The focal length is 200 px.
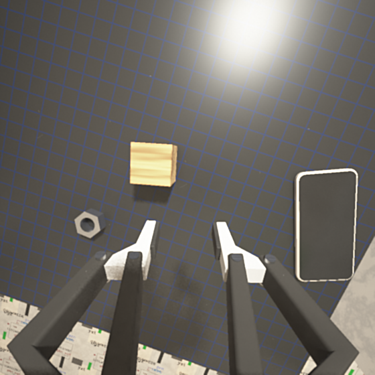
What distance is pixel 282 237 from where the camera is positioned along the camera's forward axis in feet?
0.883

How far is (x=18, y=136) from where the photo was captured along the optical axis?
0.273 metres

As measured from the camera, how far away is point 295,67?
9.25 inches

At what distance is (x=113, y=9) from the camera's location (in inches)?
9.41

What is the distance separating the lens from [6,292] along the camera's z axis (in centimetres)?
31.6

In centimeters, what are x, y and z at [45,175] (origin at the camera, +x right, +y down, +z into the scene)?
(-19.5, -1.7, 27.9)

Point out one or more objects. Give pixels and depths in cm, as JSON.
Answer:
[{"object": "block", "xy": [152, 164], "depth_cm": 22.0}, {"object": "phone", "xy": [324, 224], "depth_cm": 25.4}, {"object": "nut", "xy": [84, 224], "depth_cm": 27.9}]

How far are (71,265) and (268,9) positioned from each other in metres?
0.416

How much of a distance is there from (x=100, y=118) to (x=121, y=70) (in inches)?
2.52

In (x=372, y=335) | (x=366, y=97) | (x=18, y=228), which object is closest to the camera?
(x=366, y=97)

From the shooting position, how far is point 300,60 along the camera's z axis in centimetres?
23.3

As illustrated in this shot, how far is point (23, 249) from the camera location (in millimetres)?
301

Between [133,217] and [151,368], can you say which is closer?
[133,217]

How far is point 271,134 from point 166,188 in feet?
0.487

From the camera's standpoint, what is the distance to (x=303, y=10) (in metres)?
0.225

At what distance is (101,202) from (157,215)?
0.259 ft

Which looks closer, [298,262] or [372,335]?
[298,262]

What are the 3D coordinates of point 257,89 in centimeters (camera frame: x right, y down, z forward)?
(8.3, -11.6, 24.2)
